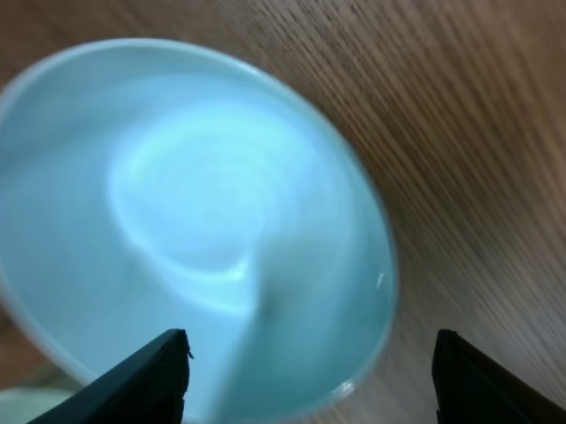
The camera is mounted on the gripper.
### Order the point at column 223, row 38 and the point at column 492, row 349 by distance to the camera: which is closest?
The point at column 223, row 38.

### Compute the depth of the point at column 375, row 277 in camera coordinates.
148mm.

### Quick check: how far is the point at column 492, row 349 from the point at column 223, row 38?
156mm.

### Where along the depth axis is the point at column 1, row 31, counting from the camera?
142mm.

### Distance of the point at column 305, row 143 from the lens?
133mm.

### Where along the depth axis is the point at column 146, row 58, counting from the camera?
133mm.

